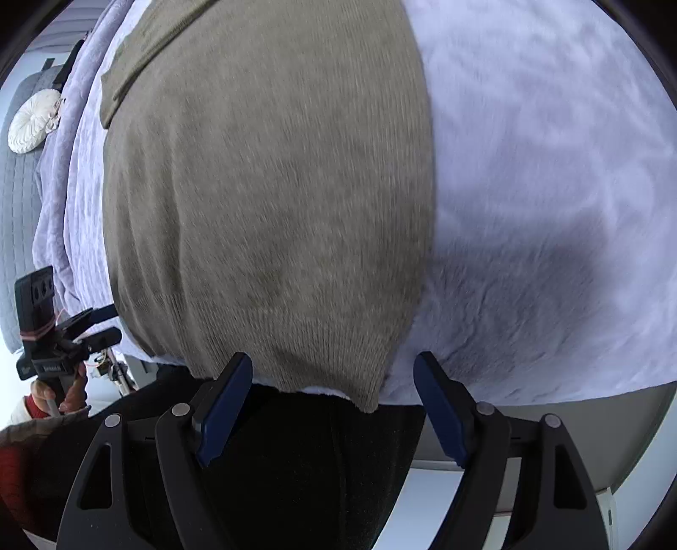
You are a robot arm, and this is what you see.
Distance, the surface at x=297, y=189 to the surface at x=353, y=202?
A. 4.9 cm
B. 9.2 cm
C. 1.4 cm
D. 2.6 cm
D.

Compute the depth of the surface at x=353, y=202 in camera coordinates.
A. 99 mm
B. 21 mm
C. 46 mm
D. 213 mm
A.

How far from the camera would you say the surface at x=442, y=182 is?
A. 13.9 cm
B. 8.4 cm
B.

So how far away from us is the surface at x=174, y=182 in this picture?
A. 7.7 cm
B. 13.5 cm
B.

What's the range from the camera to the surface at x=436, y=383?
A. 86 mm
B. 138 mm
A.

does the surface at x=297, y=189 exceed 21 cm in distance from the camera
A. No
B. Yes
A.

